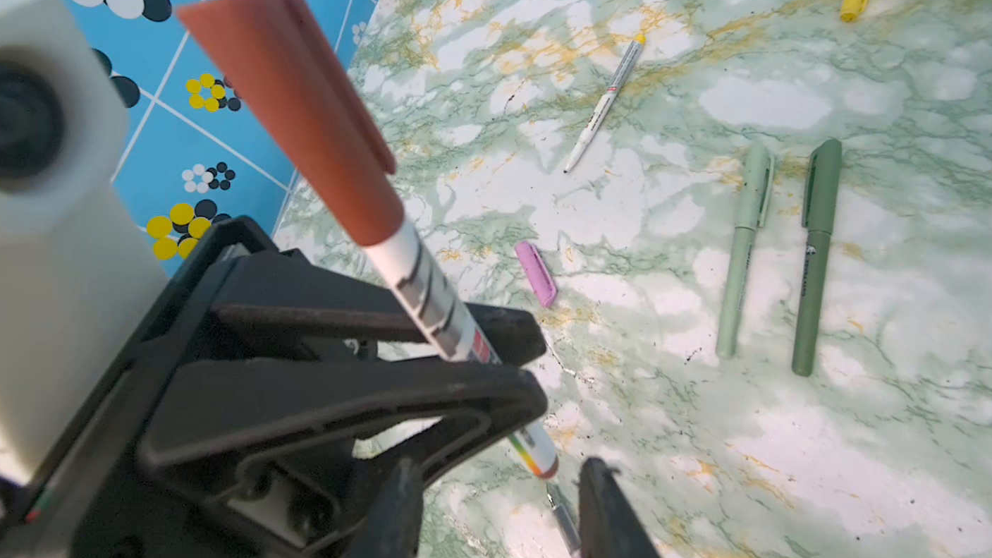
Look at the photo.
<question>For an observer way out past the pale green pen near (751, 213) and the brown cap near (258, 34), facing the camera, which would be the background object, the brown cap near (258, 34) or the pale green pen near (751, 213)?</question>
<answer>the brown cap</answer>
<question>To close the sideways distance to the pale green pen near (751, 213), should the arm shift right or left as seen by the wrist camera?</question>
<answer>right</answer>
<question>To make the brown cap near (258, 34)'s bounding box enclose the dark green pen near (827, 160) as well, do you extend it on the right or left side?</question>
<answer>right</answer>
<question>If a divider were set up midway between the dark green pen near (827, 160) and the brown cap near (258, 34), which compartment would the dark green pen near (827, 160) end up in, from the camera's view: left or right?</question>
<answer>right</answer>
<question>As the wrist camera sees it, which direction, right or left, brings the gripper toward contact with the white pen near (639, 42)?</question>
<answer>right</answer>
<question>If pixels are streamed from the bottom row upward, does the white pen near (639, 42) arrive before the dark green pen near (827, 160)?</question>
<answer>no</answer>
